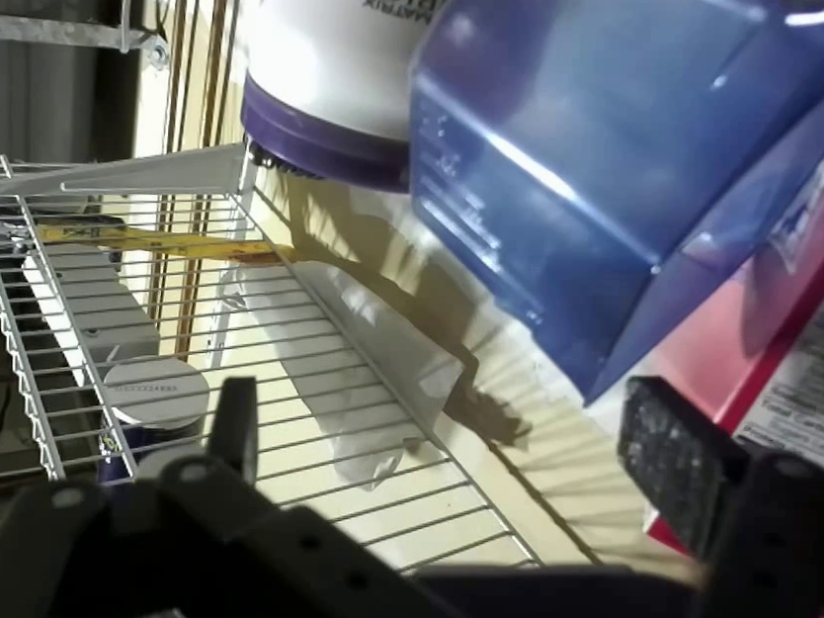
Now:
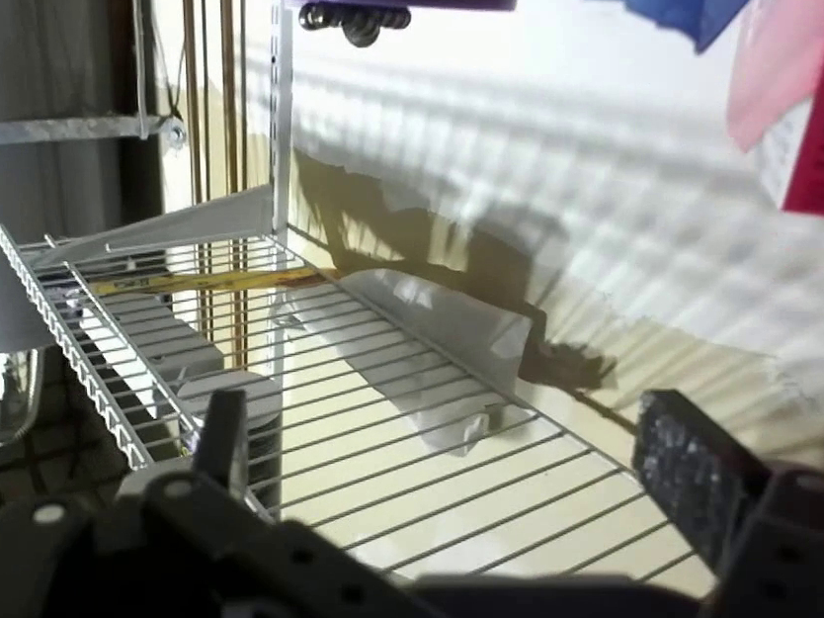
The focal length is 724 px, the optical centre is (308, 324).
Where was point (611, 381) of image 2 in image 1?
[523, 443]
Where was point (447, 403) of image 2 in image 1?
[367, 431]
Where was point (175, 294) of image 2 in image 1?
[126, 252]
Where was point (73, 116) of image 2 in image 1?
[50, 17]
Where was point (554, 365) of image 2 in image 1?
[476, 412]
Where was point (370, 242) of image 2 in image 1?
[330, 234]
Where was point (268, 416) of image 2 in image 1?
[190, 419]
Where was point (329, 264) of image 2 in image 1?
[287, 241]
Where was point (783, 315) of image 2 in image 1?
hidden
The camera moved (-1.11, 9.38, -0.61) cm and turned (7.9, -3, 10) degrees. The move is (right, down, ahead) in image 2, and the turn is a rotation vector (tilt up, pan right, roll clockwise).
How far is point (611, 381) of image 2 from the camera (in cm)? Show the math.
Same point in image 1: (523, 443)
Lens distortion: small
Corrected for the turn = (523, 443) rotated by (-7.9, 3, -10) degrees = (599, 506)
Shift in y = 506 − 381 = 125 px
Pixels from centre = 506 − 324 = 182 px
Depth = (focal length × move down − pixels from centre × move ahead) / shift = (724 × 9.38 − 182 × (-0.61)) / 125 = (6791.12 − (-111.02)) / 125 = 6902.14 / 125 = 55.2 cm
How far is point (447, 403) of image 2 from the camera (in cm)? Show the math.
Same point in image 1: (367, 431)
Lens distortion: small
Corrected for the turn = (367, 431) rotated by (-7.9, 3, -10) degrees = (435, 520)
Shift in y = 520 − 403 = 117 px
Pixels from centre = 520 − 324 = 196 px
Depth = (focal length × move down − pixels from centre × move ahead) / shift = (724 × 9.38 − 196 × (-0.61)) / 117 = (6791.12 − (-119.56)) / 117 = 6910.68 / 117 = 59.1 cm
